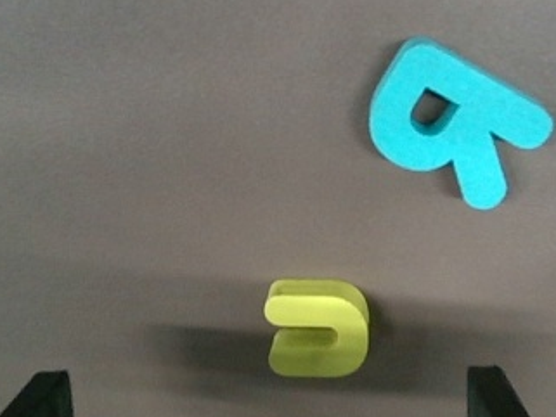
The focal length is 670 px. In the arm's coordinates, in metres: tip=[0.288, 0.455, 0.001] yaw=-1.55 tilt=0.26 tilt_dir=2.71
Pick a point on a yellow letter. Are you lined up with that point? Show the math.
Yellow letter: pixel (319, 326)
Spot straight below the gripper: (275, 361)
Gap right in the image ≈ 0.012 m
Gap up in the image ≈ 0.016 m
Image right, in the arm's axes = (cos(yaw), sin(yaw)) = (cos(-1.55), sin(-1.55)) = (0.021, -1.000)
Image up, in the arm's axes = (-sin(yaw), cos(yaw)) = (1.000, 0.021)
Move = gap right × image right + gap up × image up = 0.012 × (0.021, -1.000) + 0.016 × (1.000, 0.021) = (0.016, -0.012) m
Goal = tip + move = (0.288, 0.455) + (0.016, -0.012) = (0.304, 0.443) m
Length of the move = √(0.016² + (-0.012)²) = 0.02000 m
Lined up (within 0.02 m)? 0.02000 ≥ 0.02, so no
